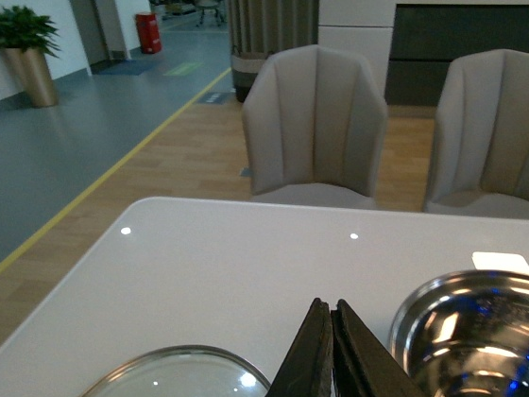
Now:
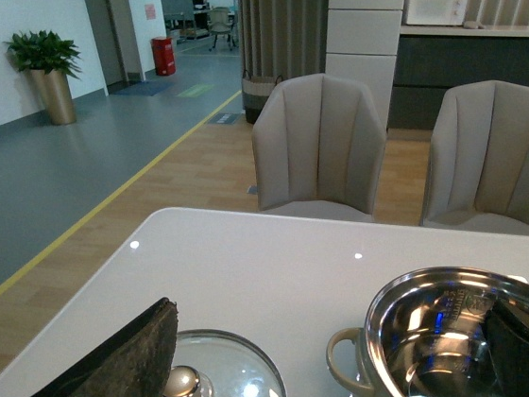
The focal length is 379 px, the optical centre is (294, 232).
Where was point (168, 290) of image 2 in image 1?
[150, 291]
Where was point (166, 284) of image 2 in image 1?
[148, 283]
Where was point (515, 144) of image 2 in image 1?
[525, 118]
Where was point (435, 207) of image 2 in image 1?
[440, 188]
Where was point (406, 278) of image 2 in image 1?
[437, 283]
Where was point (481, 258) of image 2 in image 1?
[502, 248]
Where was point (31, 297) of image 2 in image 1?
[14, 291]
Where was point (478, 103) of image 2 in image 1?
[486, 75]
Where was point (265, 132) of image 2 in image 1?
[256, 111]
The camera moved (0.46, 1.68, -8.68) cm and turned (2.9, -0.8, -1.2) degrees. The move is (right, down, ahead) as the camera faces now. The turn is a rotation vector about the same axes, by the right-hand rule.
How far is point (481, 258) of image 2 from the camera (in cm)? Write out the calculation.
In image 1: (502, 248)
Lens distortion: small
With the camera's turn undone = (502, 248) rotated by (-2.9, 0.8, 1.2) degrees = (509, 272)
Parallax in x = 509 - 481 = 28 px
Pixels from centre = 509 - 294 = 215 px
Depth = (focal length * move right - pixels from centre * move ahead) / parallax = (379 * 0.46 - 215 * (-8.68)) / 28 = (174.34 - (-1866.2)) / 28 = 2040.54 / 28 = 72.9 cm
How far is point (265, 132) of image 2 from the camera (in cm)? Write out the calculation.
In image 1: (256, 111)
Lens distortion: small
With the camera's turn undone = (256, 111) rotated by (-2.9, 0.8, 1.2) degrees = (264, 131)
Parallax in x = 264 - 265 = -1 px, too small to triangulate
Estimated depth ~ 135.9 cm
